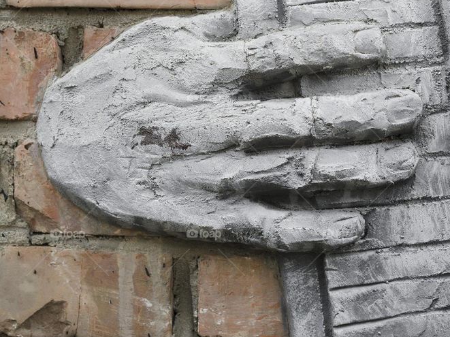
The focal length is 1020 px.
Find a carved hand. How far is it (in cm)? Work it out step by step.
Pixel: (224, 134)
Endpoints: (38, 129), (412, 147)
Apparent span = √((412 - 38)² + (147 - 129)²) = 374 px
Physical span ≈ 25.7 cm
Distance = focal length · physical span / apparent span = 1020 · 25.7 / 374 = 70.1 cm
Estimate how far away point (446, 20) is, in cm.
71.1
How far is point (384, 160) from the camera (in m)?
0.70
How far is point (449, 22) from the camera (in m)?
0.71
